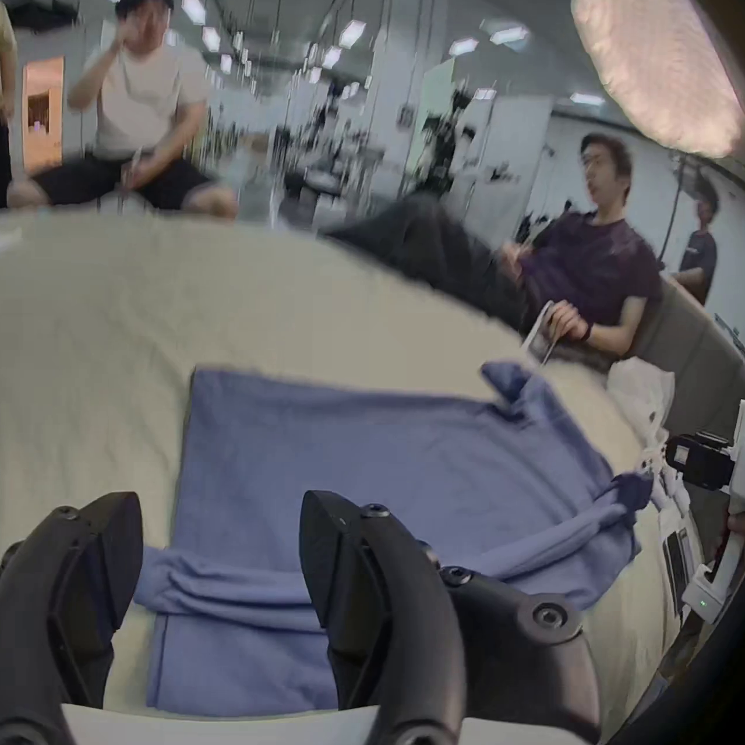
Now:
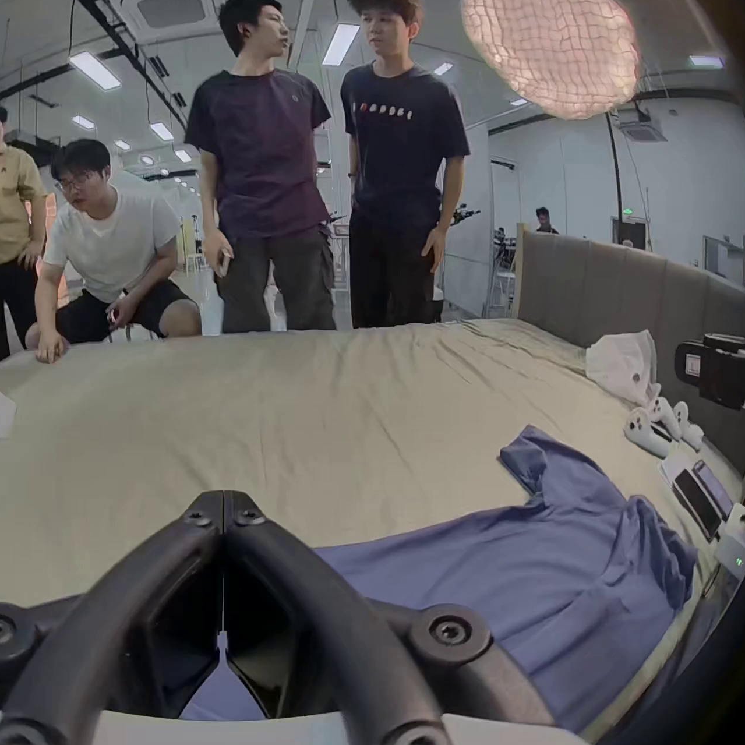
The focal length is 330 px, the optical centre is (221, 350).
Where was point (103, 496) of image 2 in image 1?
[55, 418]
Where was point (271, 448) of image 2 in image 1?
[294, 378]
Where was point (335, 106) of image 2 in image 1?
[393, 31]
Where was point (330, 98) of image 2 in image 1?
[387, 21]
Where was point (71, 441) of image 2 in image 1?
[27, 329]
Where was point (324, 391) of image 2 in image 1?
[357, 314]
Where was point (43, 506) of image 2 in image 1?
out of view
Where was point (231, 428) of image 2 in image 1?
[241, 339]
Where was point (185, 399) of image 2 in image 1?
[183, 290]
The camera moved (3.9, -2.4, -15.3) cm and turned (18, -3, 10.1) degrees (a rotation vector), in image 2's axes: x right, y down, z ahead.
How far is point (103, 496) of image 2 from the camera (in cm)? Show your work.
Same point in image 1: (55, 418)
Lens distortion: too large to triangulate
Depth by eye ≈ 41.2 cm
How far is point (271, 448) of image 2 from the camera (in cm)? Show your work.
Same point in image 1: (294, 378)
Lens distortion: small
Without the rotation = (294, 378) rotated by (-18, 3, -10.1) degrees = (332, 473)
Disparity in x = 332 - 271 = 61 px
Pixels from centre = 332 - 221 = 111 px
Depth = (focal length * move right - pixels from centre * move ahead) / disparity = (330 * 3.9 - 111 * (-15.3)) / 61 = (1287 - (-1698.3)) / 61 = 2985.3 / 61 = 48.9 cm
